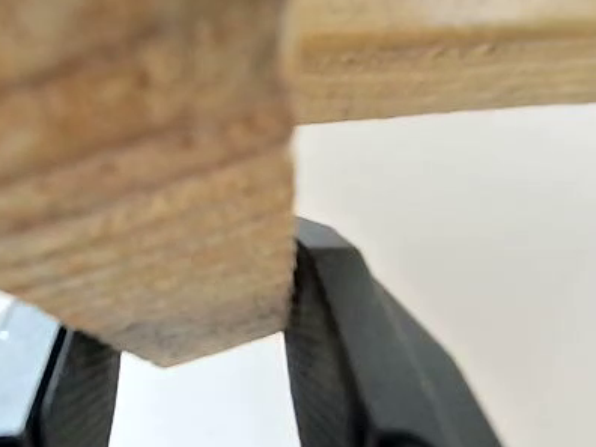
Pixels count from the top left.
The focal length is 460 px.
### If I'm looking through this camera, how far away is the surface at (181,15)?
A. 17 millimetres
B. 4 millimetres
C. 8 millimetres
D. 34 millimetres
D.

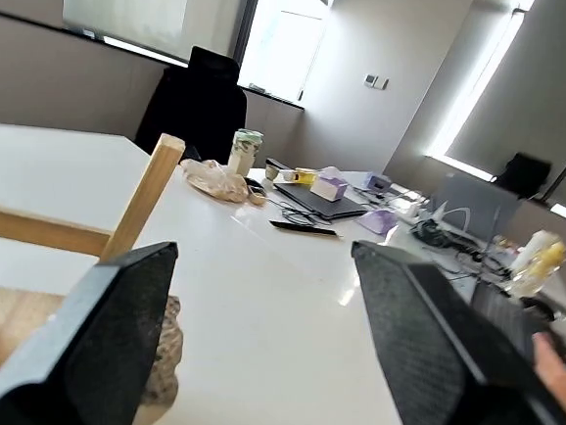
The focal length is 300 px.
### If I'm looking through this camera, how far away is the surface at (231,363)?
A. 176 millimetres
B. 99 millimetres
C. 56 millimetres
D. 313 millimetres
D.

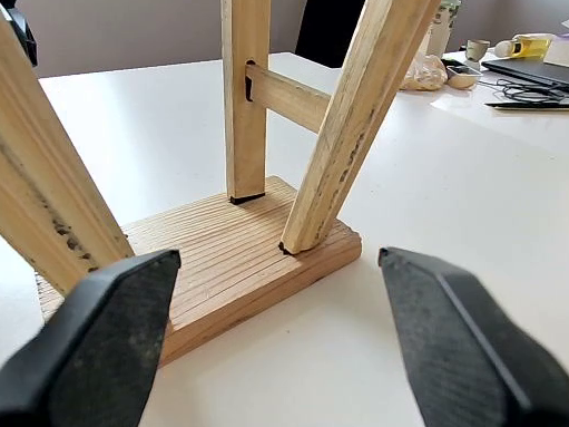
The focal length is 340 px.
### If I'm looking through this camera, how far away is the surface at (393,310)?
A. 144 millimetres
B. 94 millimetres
B.

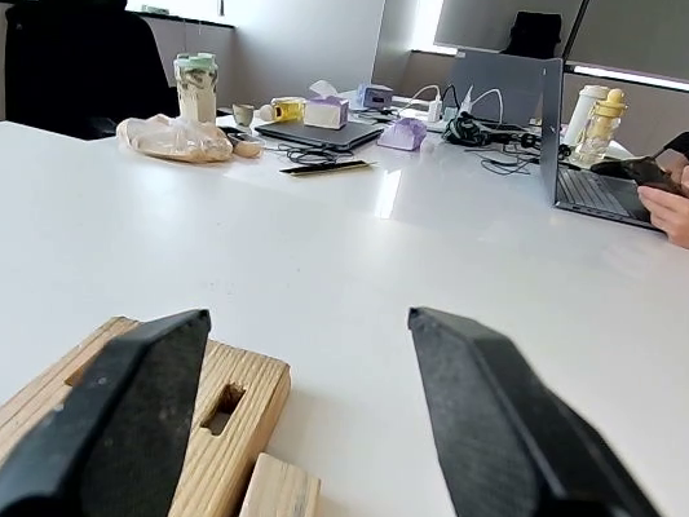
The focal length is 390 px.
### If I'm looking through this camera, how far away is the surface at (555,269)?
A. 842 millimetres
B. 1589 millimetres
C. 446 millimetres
C.

